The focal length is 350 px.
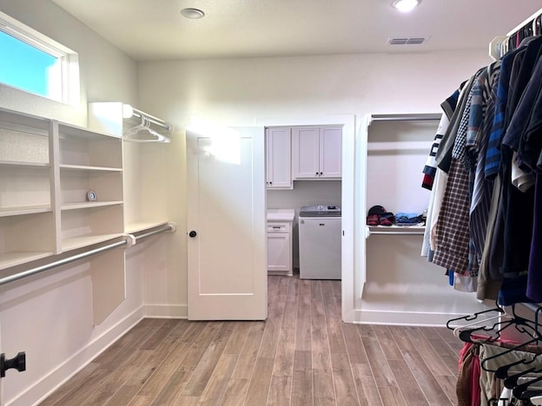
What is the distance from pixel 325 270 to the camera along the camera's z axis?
16.6ft

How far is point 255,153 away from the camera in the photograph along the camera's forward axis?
11.4ft

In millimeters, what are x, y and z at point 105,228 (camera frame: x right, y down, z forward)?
(-1252, 194, 2677)

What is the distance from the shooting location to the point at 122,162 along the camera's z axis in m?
2.65

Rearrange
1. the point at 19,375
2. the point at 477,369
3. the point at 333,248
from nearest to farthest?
the point at 477,369, the point at 19,375, the point at 333,248

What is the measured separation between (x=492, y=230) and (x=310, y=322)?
8.48 feet

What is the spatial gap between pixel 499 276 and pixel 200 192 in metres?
2.77

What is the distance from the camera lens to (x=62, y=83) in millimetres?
2564

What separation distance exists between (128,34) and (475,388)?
3.23 metres

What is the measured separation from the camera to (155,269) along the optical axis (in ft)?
12.0

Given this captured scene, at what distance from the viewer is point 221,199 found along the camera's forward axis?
3.50m

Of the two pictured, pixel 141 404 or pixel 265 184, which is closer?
pixel 141 404

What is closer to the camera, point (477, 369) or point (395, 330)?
point (477, 369)

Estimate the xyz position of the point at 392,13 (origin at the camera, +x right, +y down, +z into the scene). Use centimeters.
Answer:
(88, -137, 255)

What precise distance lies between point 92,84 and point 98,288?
1.61 m

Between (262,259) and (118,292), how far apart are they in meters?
1.36

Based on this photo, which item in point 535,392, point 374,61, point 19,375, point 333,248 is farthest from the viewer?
point 333,248

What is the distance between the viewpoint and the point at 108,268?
2.74 m

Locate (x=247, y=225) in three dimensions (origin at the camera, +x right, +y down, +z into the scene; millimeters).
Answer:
(-228, 228, 3511)

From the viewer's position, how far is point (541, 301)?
102cm

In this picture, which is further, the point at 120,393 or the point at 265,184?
the point at 265,184

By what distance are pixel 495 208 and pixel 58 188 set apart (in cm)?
211

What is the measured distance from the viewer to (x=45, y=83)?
2432 mm
